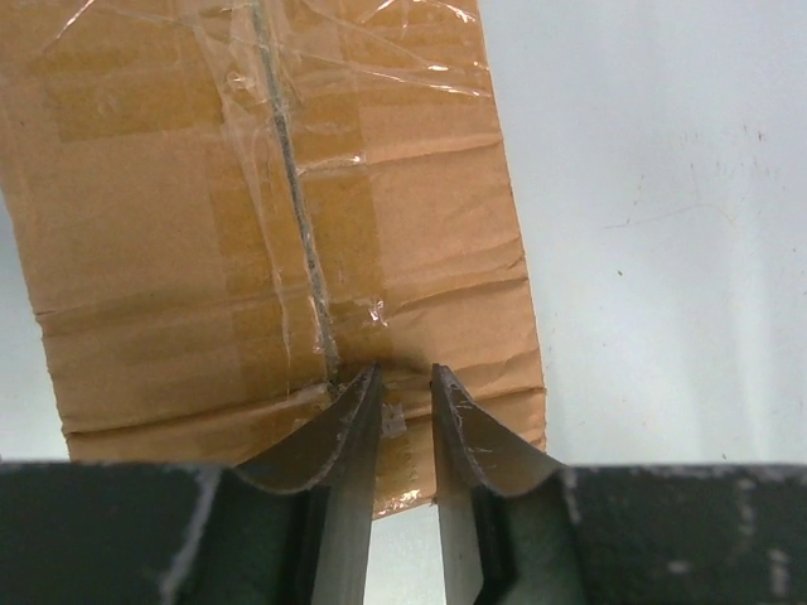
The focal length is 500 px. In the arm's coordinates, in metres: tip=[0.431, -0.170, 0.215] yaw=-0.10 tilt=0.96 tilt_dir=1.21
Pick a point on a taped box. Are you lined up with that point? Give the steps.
Taped box: at (259, 198)
Where the gripper would land if lowered straight down: (394, 371)
Error right in the picture ≈ -0.040 m
Error up in the picture ≈ 0.046 m
Picture right, in the arm's axes = (cos(yaw), sin(yaw)) = (cos(-0.10), sin(-0.10)) = (0.995, -0.100)
Picture up, in the arm's axes = (-sin(yaw), cos(yaw)) = (0.100, 0.995)
Move = error right * picture right + error up * picture up = -0.040 * (0.995, -0.100) + 0.046 * (0.100, 0.995) = (-0.035, 0.050) m
Goal = tip + move = (0.431, -0.170) + (-0.035, 0.050) = (0.396, -0.120) m
Distance to move = sqrt((-0.035)^2 + 0.050^2) = 0.061 m
Lined up (within 0.02 m)? 0.061 >= 0.02, so no
